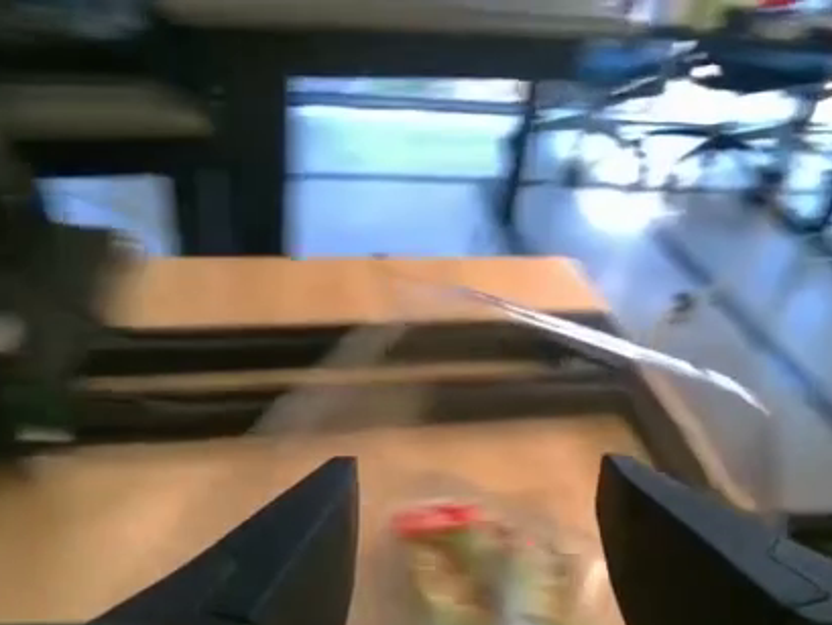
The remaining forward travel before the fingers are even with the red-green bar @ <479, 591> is 13.3 cm.
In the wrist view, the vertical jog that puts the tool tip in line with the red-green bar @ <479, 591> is 13.1 cm down.
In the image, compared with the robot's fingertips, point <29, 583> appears lower.
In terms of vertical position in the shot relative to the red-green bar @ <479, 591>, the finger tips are further up.
